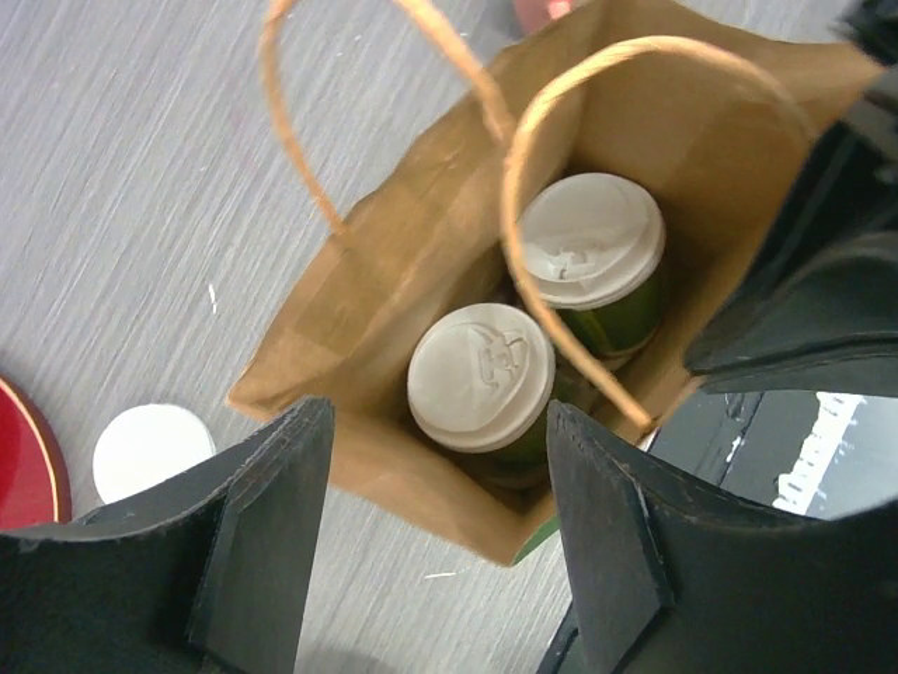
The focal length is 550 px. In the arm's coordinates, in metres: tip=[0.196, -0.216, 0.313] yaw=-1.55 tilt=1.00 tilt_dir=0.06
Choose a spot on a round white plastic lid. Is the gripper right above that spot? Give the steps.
Round white plastic lid: pixel (150, 443)
Where the gripper would land: (467, 406)
Gap right in the picture ≈ -0.243 m
Gap up in the picture ≈ -0.027 m
Picture right, in the arm's axes = (cos(yaw), sin(yaw)) = (cos(-1.55), sin(-1.55)) = (0.021, -1.000)
Picture up, in the arm's axes = (-sin(yaw), cos(yaw)) = (1.000, 0.021)
Move = gap right × picture right + gap up × picture up = -0.243 × (0.021, -1.000) + (-0.027) × (1.000, 0.021) = (-0.032, 0.242) m
Target = tip + move = (0.196, -0.216) + (-0.032, 0.242) = (0.164, 0.026) m
Length of the move = √((-0.032)² + 0.242²) = 0.244 m
Lined up (within 0.02 m)? 0.244 ≥ 0.02, so no
